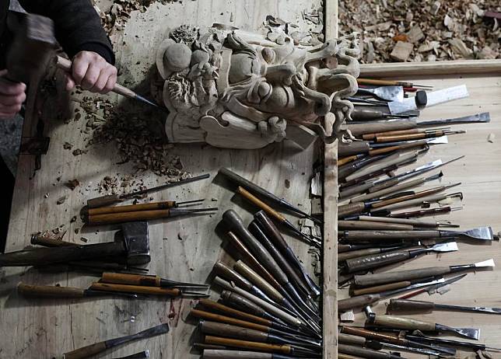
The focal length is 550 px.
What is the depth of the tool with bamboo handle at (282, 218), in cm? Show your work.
Opposite edges: (236, 189), (320, 245)
Physical size ≈ 42.0 cm
Size in pixels = √((320 − 236)² + (245 − 189)²) = 101 px
Distance = focal length × physical size ÷ size in pixels = 550 × 42.0 ÷ 101 = 228.7 cm
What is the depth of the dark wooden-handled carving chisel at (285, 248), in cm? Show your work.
Opposite edges: (256, 213), (319, 294)
Physical size ≈ 42.2 cm
Size in pixels = √((319 − 256)² + (294 − 213)²) = 103 px
Distance = focal length × physical size ÷ size in pixels = 550 × 42.2 ÷ 103 = 225.3 cm
